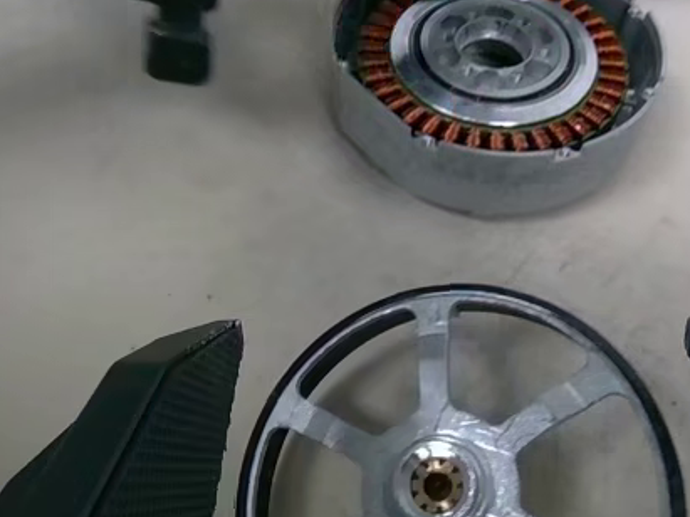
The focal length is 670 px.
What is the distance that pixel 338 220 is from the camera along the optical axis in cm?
18.0

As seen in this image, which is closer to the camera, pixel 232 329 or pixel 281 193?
pixel 232 329

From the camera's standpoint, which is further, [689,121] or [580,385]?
[689,121]

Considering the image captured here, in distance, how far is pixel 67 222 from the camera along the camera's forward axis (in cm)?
18.2

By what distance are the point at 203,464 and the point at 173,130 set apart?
0.132 m

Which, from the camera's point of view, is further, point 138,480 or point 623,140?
point 623,140

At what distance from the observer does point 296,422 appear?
0.426 ft

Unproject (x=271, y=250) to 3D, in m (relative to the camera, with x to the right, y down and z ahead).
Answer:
(-0.019, -0.002, 0.176)

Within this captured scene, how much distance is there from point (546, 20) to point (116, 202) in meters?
0.130

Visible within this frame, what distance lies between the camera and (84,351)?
162 mm

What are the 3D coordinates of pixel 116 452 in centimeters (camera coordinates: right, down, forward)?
(-2.2, 1.9, 6.4)

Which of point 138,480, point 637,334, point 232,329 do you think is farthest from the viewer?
point 637,334

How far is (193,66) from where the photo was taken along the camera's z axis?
0.155 metres

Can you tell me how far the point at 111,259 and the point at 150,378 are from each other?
10.8cm

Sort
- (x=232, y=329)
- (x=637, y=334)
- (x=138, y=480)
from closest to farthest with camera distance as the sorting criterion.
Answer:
1. (x=138, y=480)
2. (x=232, y=329)
3. (x=637, y=334)

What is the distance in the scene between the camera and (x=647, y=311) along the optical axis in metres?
0.159

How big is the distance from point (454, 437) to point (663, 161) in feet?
0.377

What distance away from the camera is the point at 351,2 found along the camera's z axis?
0.186 metres

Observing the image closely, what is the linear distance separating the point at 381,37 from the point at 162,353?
12.7 centimetres

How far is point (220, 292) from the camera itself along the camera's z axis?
0.169 m

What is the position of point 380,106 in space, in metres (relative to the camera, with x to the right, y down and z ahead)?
(0.009, -0.038, 0.166)

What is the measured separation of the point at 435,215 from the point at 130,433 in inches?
4.95

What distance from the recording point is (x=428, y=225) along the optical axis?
0.585 feet
